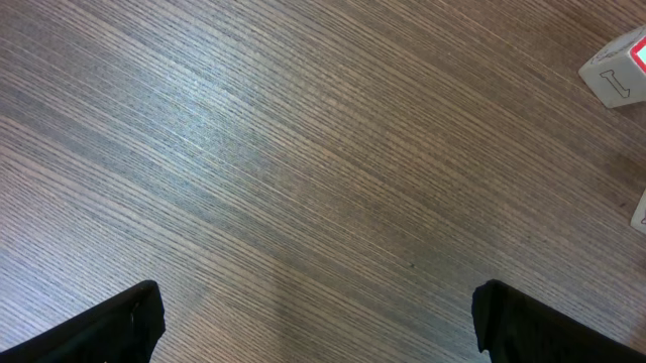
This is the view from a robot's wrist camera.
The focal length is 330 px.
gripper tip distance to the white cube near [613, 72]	0.20 meters.
